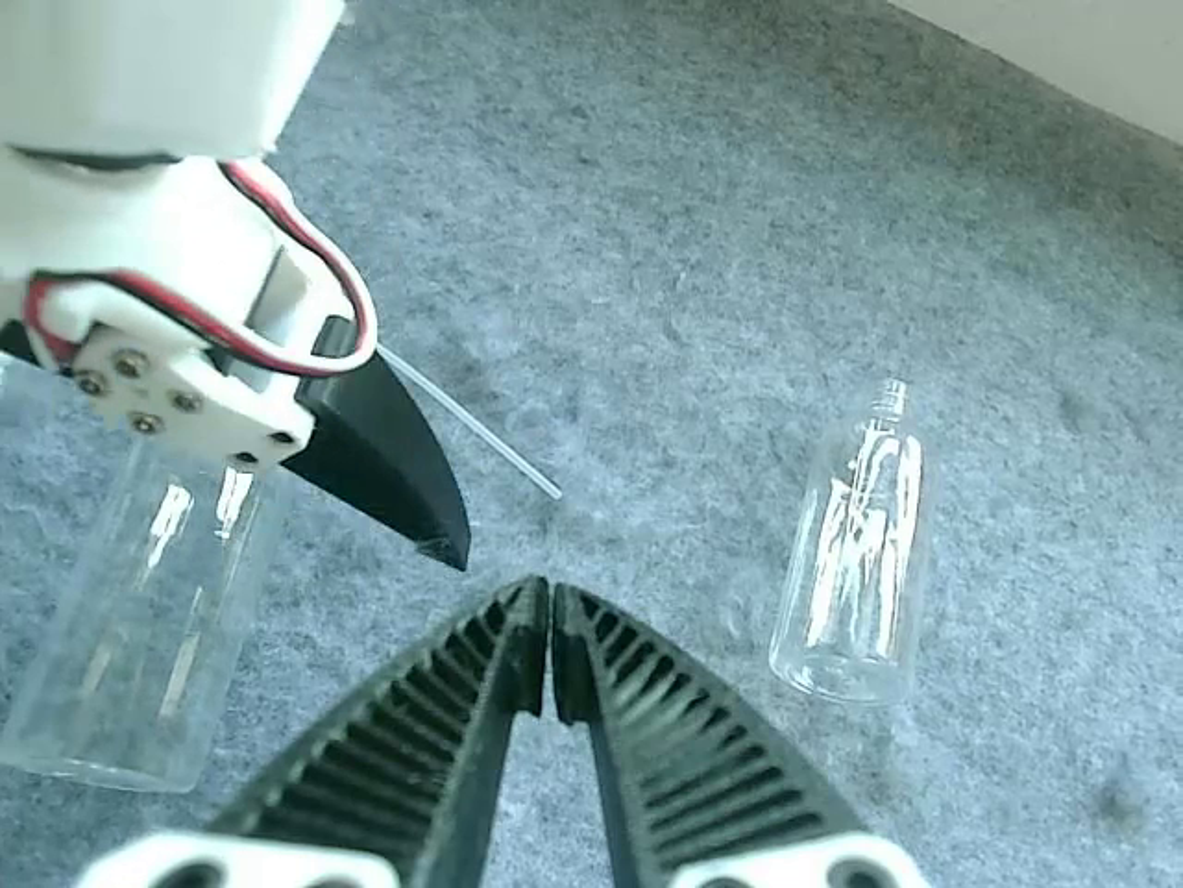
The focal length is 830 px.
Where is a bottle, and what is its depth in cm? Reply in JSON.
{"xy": [847, 624], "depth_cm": 27.7}
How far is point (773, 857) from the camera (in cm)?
7.6
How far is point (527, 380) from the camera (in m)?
0.287
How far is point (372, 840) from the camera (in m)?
0.079
